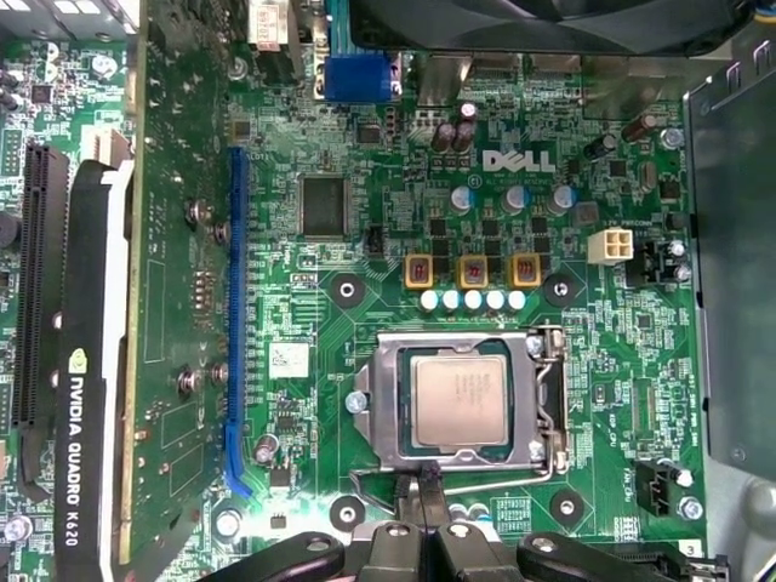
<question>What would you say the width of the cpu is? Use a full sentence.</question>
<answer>The cpu has a width of 0.032 m.</answer>
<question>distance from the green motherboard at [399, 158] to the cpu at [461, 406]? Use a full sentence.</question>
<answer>The estimated distance from the cpu to the green motherboard is 0.089 m.</answer>
